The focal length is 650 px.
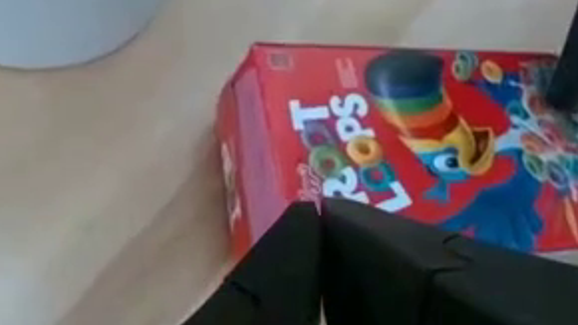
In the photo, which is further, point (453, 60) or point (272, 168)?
point (453, 60)

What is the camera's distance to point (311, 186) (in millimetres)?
178

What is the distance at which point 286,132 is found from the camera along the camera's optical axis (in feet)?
0.596

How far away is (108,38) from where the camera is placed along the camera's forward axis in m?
0.216

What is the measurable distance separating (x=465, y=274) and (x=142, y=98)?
17.5cm

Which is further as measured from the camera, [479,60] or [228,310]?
[479,60]

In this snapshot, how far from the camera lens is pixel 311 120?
18.6 cm

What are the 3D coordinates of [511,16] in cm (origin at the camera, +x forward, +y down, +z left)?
(30.9, -7.0, -10.6)

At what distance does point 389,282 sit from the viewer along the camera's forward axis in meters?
0.072

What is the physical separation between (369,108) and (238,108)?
0.040 meters

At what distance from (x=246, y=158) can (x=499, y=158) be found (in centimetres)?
7.8

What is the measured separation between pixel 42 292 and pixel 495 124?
0.481 ft

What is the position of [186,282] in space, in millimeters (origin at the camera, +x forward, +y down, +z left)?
(200, 36, 32)

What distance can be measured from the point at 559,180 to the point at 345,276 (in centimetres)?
14.5

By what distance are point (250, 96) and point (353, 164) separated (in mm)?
37

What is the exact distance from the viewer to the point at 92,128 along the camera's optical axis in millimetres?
213

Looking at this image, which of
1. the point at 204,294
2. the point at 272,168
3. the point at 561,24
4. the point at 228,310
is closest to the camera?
the point at 228,310

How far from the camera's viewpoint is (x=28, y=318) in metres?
0.180

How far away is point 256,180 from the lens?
188 millimetres

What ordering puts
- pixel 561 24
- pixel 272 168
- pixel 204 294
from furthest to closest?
pixel 561 24, pixel 204 294, pixel 272 168

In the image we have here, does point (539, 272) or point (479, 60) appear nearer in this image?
point (539, 272)

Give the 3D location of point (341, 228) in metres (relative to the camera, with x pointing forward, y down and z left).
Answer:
(0.089, 0.009, -0.007)

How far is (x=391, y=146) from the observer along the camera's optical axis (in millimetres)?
191
